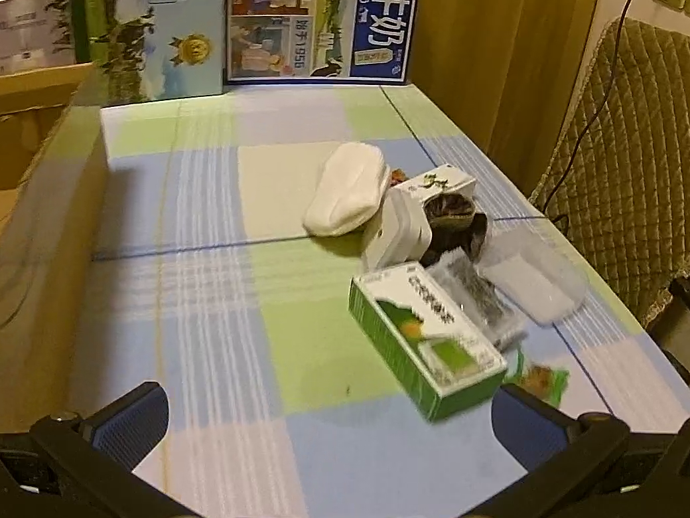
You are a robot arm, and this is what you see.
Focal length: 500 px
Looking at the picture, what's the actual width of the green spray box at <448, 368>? about 6.2 cm
